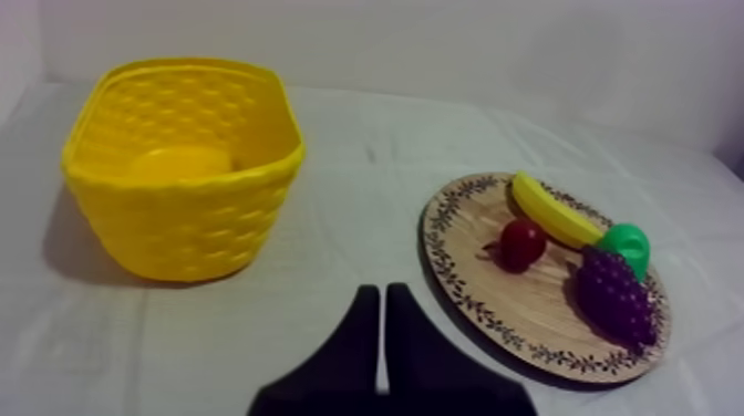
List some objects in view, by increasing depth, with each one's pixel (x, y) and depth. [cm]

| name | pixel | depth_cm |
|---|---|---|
| purple toy grapes | [609, 294] | 37.4 |
| round wooden plate | [534, 315] | 38.6 |
| red toy fruit | [523, 241] | 41.5 |
| green toy pepper | [628, 240] | 42.2 |
| yellow plastic basket | [182, 169] | 43.8 |
| yellow toy banana | [562, 222] | 47.3 |

